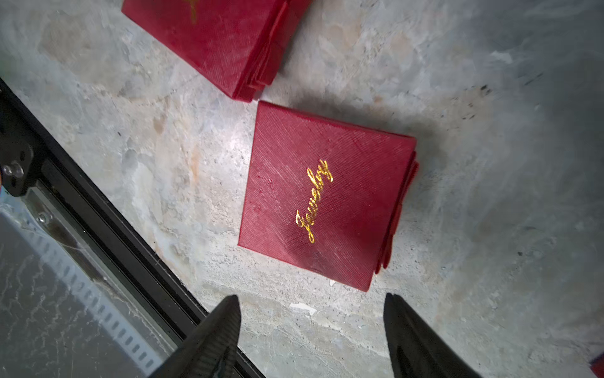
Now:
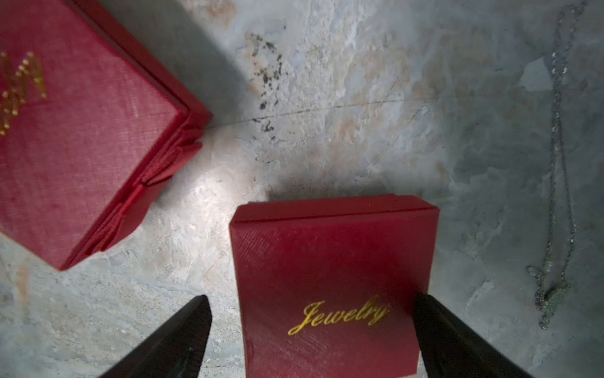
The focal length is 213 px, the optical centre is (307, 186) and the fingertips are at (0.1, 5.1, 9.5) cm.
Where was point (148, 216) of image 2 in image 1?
[277, 77]
